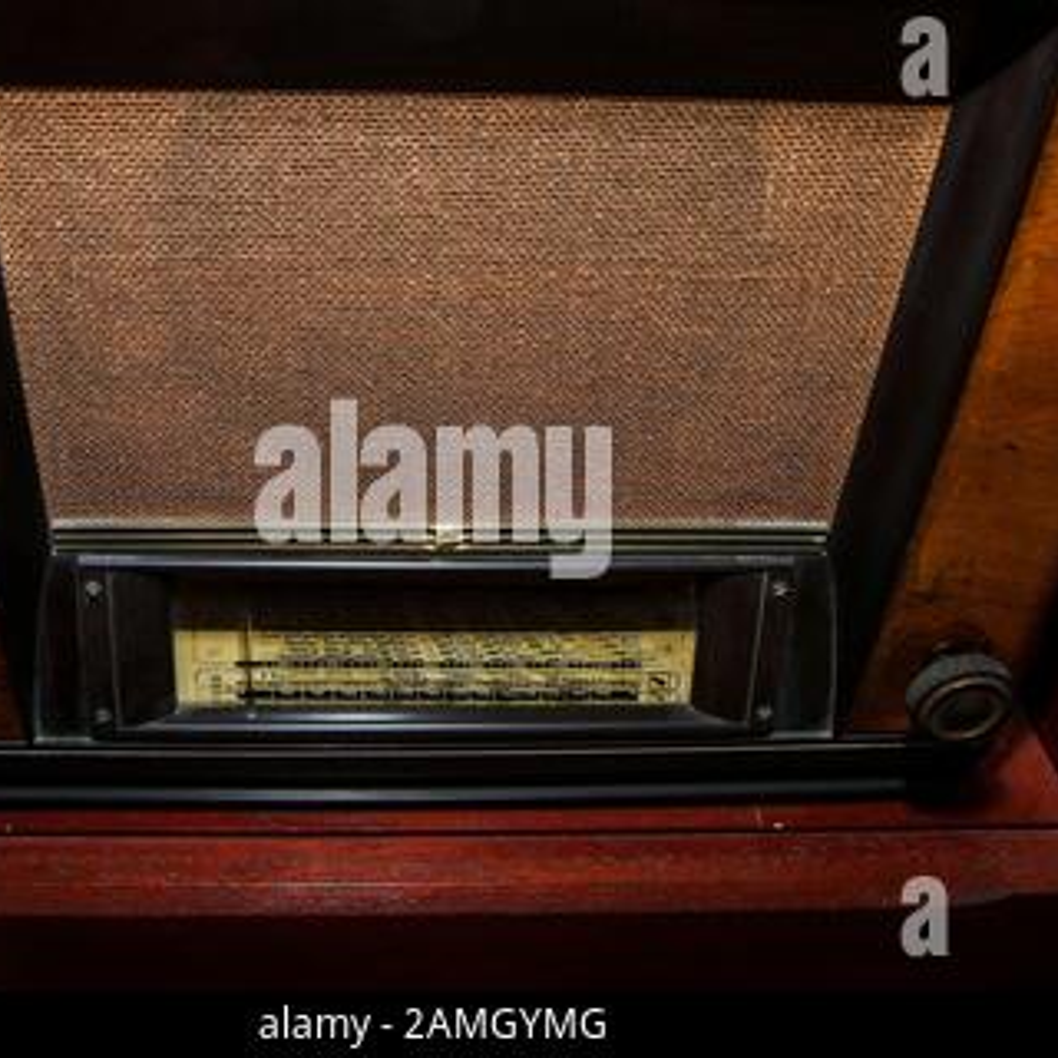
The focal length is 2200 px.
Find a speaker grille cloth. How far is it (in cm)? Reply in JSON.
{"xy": [451, 282], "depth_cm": 73.3}
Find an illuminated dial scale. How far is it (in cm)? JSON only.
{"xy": [428, 666], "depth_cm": 80.6}
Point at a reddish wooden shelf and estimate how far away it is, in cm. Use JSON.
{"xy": [421, 854], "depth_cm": 83.0}
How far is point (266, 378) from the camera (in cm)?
75.2
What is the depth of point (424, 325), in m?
0.742
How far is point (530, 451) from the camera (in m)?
0.772
